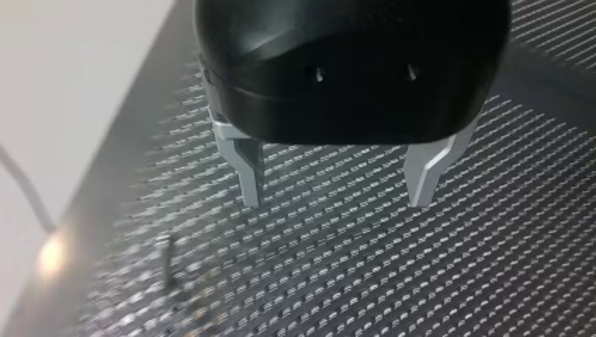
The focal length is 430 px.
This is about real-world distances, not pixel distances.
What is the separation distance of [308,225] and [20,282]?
0.901ft

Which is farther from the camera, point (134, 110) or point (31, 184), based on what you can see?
point (134, 110)

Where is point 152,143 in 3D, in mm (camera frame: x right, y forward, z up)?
(-160, 455, 40)

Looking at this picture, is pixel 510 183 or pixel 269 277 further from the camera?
pixel 510 183

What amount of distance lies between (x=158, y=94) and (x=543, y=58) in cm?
59.4

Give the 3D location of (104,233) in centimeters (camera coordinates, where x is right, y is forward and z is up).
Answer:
(-18.9, 40.8, -5.0)

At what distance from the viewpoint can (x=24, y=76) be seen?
0.444 m

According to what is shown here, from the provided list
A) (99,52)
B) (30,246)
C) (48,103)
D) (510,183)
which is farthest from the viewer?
(510,183)

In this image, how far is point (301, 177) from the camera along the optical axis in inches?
19.28

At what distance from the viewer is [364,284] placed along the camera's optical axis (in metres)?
0.465

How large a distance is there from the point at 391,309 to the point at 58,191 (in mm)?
359

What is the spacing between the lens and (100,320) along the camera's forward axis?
1.250 ft

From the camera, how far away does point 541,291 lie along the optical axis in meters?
0.527

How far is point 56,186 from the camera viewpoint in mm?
413

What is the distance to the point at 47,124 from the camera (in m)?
0.432

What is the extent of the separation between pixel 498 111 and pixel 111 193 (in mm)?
520

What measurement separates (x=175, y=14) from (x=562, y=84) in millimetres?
589

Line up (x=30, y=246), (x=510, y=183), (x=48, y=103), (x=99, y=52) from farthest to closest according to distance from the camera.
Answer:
1. (x=510, y=183)
2. (x=99, y=52)
3. (x=48, y=103)
4. (x=30, y=246)

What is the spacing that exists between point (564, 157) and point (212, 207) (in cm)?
50.9

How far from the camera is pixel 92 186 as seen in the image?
42.2 centimetres

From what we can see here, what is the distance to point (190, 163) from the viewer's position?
45.8cm

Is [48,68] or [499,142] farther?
[499,142]

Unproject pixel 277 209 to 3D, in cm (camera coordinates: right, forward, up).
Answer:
(-2.8, 46.7, -3.1)
